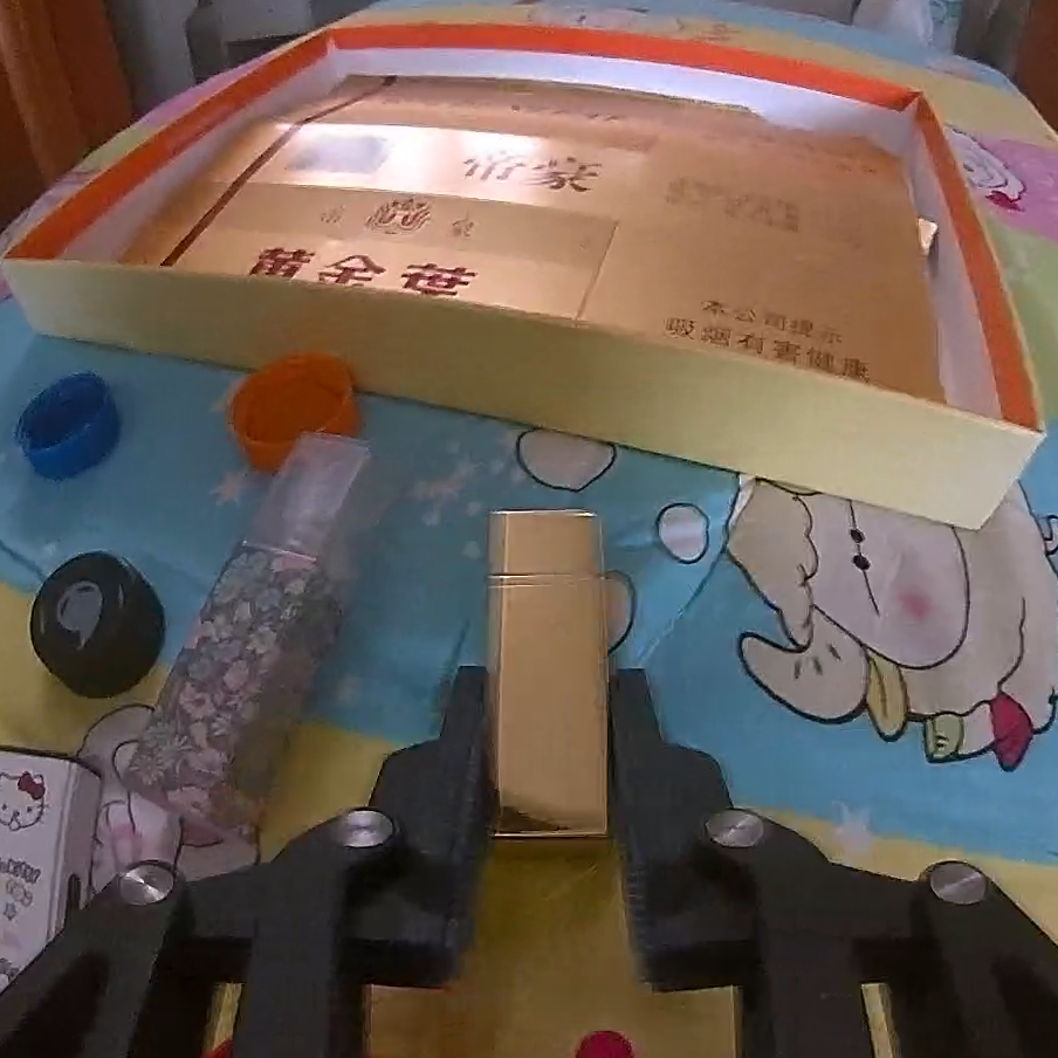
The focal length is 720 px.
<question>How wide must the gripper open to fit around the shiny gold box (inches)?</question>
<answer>0.8 in.</answer>
